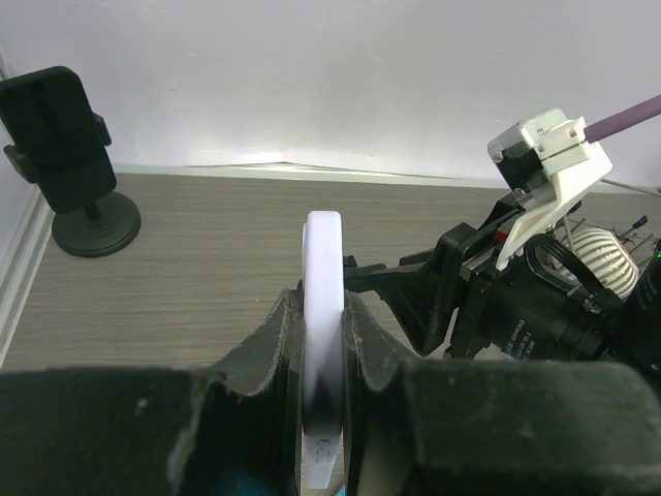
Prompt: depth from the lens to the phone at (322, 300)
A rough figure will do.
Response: 5 in

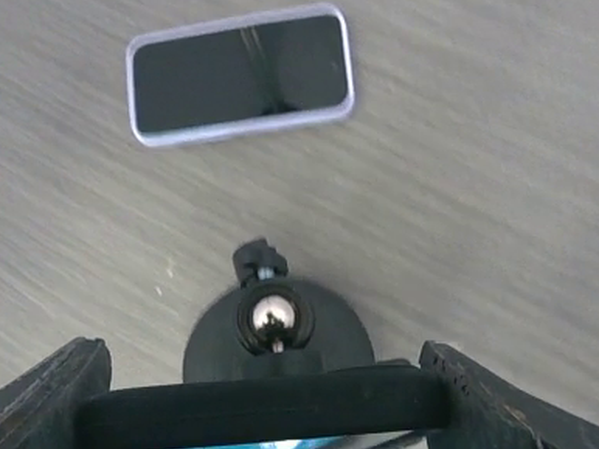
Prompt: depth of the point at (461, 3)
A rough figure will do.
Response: 16 in

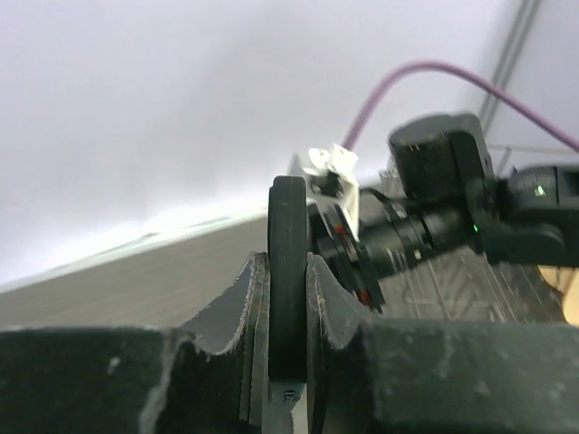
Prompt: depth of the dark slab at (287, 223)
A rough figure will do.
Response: 5 in

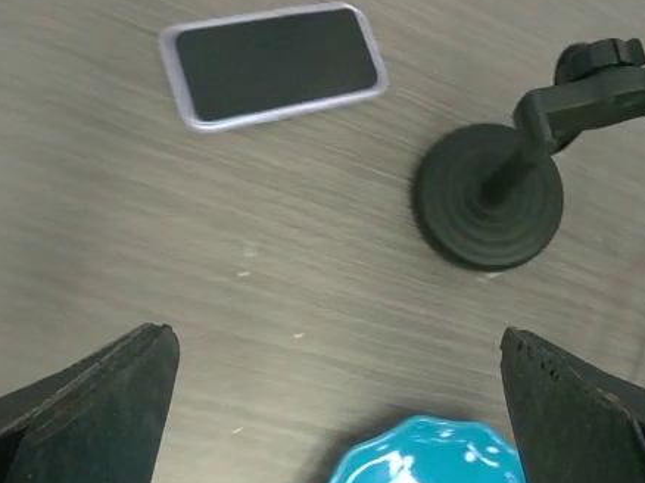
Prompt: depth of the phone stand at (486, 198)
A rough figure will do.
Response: 17 in

